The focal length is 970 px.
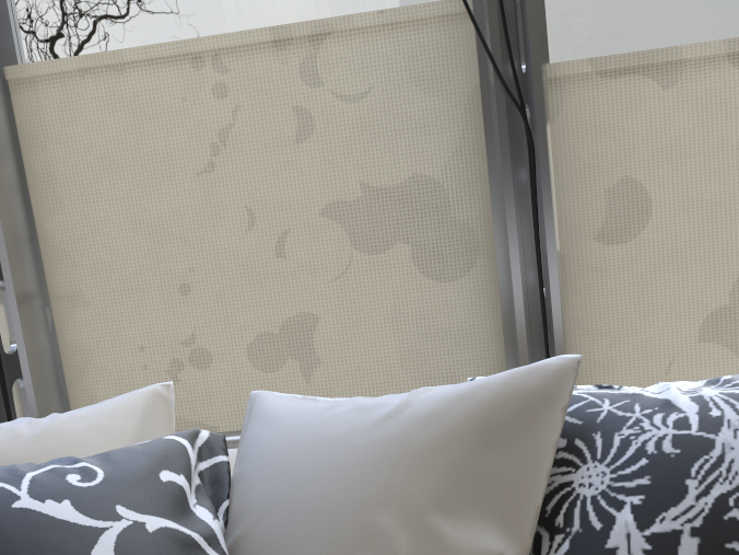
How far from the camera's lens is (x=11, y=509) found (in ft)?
3.61

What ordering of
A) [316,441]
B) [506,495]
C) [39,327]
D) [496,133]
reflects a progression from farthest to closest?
[39,327] → [496,133] → [316,441] → [506,495]

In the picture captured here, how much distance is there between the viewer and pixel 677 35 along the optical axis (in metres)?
2.63

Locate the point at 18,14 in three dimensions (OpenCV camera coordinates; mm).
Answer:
(-995, -743, 2711)

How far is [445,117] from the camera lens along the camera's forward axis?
2634mm

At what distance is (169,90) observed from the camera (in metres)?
2.66

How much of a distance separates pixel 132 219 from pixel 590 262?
4.20 feet

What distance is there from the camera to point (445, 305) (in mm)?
2729

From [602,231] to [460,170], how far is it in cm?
42

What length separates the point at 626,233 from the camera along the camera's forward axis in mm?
2668

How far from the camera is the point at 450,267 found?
2.71 metres

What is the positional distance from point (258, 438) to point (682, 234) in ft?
5.36

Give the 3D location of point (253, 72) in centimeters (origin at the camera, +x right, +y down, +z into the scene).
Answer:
(-32, -55, 264)

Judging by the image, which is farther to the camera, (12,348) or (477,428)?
(12,348)

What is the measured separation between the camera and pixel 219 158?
2686 millimetres

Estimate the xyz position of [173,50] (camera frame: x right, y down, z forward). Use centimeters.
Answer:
(-53, -61, 263)

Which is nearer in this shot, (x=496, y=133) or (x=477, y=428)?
(x=477, y=428)

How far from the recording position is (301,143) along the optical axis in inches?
105

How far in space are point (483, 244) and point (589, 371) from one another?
465 millimetres

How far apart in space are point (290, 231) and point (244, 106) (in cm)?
36

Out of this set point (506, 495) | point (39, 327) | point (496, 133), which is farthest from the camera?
point (39, 327)

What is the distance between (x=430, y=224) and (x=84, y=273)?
1003mm
